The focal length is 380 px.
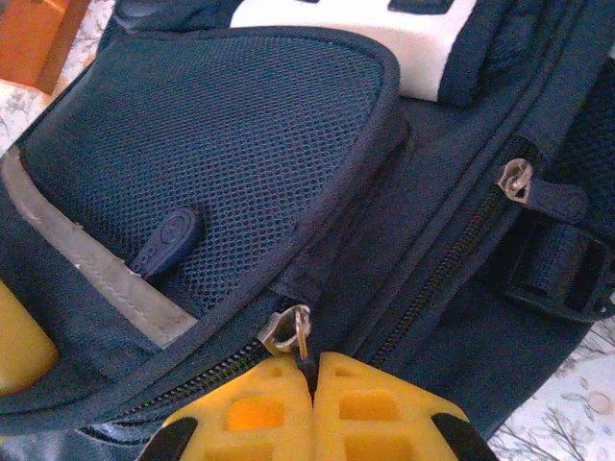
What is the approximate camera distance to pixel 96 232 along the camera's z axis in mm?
107

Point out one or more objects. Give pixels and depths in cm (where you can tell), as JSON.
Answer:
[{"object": "mesh pocket", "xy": [211, 144]}, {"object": "metal zip slider", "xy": [286, 330], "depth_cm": 8.0}]

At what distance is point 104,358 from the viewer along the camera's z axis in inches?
3.45

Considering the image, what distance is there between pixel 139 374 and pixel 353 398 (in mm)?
44

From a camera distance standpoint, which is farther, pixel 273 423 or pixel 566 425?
pixel 566 425

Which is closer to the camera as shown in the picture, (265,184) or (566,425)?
(265,184)

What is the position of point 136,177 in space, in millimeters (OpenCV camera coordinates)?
(-51, -16, 110)

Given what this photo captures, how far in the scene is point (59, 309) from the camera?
0.10 meters

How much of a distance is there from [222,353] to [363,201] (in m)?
0.05

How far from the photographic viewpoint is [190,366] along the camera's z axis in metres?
0.08

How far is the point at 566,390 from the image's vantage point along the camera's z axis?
0.590 feet

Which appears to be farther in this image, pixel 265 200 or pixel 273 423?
pixel 265 200

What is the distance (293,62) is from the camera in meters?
0.11

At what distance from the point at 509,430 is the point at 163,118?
21.0cm

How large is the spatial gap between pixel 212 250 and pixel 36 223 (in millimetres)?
66

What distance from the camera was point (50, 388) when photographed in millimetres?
86

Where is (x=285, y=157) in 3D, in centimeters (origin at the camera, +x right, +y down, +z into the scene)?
(-0.6, -1.8, 9.4)

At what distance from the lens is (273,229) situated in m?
0.09
